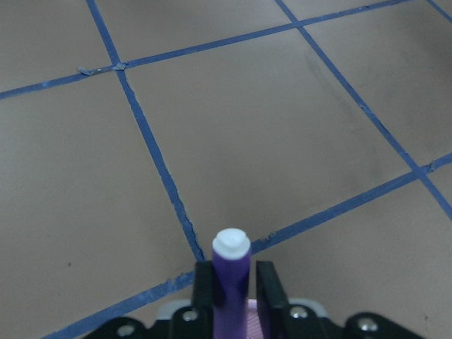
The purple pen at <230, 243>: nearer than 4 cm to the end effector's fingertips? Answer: yes
